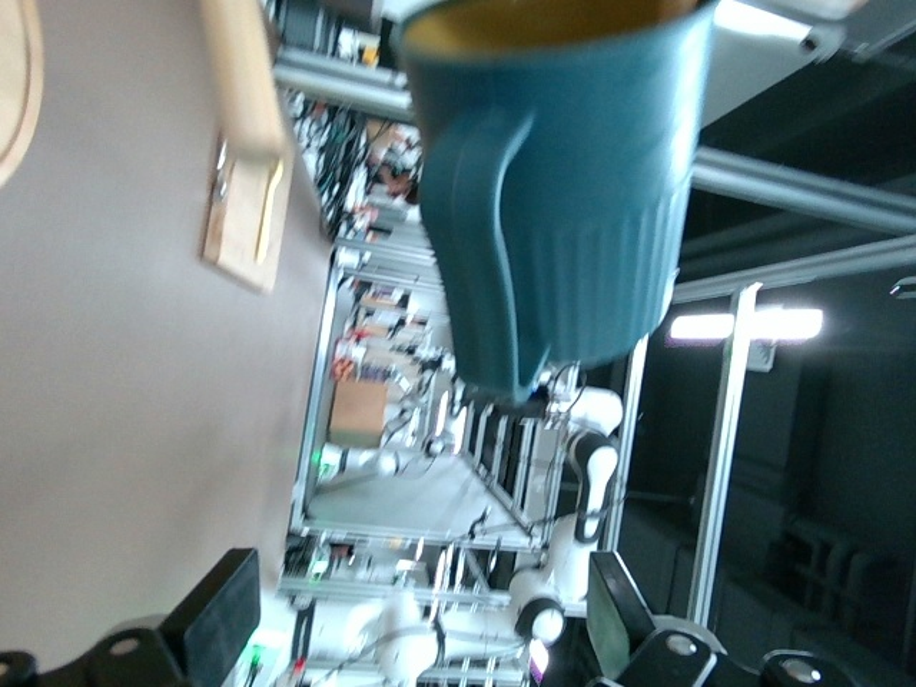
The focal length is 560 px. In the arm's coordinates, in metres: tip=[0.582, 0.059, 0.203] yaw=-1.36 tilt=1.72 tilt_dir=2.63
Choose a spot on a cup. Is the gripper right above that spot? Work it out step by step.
Cup: at (560, 188)
Going straight down, the gripper lands: left of the picture
Offset right in the picture ≈ 0.083 m
Offset up in the picture ≈ -0.078 m
Picture right, in the arm's axes = (cos(yaw), sin(yaw)) = (cos(-1.36), sin(-1.36)) = (0.209, -0.978)
Picture up, in the arm's axes = (-sin(yaw), cos(yaw)) = (0.978, 0.209)
Move = offset right × picture right + offset up × picture up = 0.083 × (0.209, -0.978) + (-0.078) × (0.978, 0.209) = (-0.059, -0.097) m
New position = tip + move = (0.582, 0.059) + (-0.059, -0.097) = (0.523, -0.038) m
Length of the move = √((-0.059)² + (-0.097)²) = 0.114 m
Lined up (within 0.02 m)? 0.114 ≥ 0.02, so no
